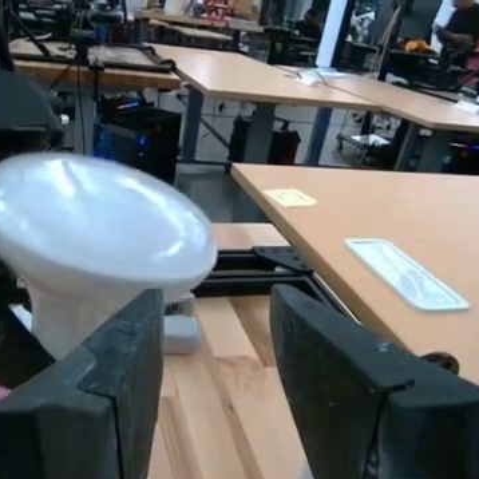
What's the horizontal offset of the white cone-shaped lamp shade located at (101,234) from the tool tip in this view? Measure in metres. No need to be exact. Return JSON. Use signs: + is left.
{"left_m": 0.04}

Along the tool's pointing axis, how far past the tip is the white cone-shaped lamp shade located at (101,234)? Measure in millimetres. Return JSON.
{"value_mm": 36}

